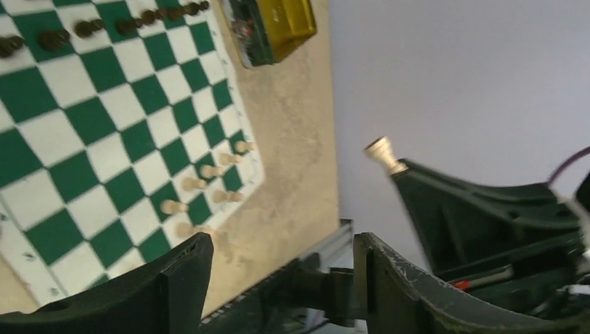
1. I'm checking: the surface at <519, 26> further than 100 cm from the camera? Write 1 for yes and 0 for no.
0
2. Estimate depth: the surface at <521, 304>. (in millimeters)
243 mm
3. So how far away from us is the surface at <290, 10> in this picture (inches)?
24.5 in
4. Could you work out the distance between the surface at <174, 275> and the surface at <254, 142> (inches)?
17.9 in
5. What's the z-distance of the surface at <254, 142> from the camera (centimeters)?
55.1 cm
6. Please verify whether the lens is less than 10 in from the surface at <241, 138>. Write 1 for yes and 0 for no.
0
